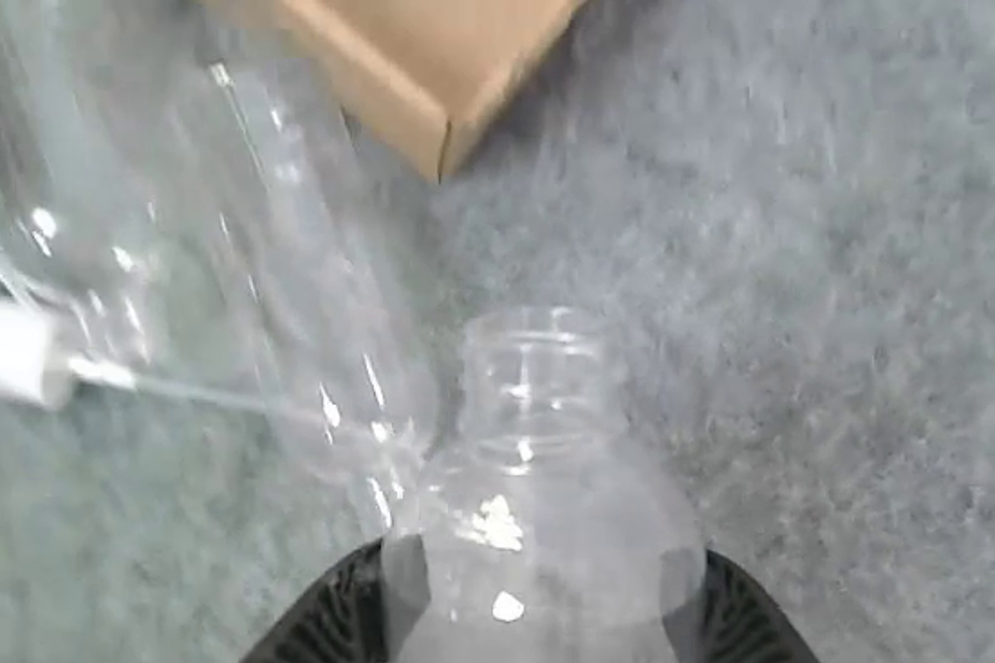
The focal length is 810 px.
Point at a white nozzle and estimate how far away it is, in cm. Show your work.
Position in the image: (27, 360)
Edge pixels: (30, 308), (30, 401)
Size in the image = 401 - 308 = 93 px
Actual size ≈ 2.5 cm
Depth = focal length * actual size / size in the image = 810 * 2.5 / 93 = 21.8 cm
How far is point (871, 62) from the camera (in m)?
0.255
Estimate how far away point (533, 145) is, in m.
0.238
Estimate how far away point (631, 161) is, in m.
0.243
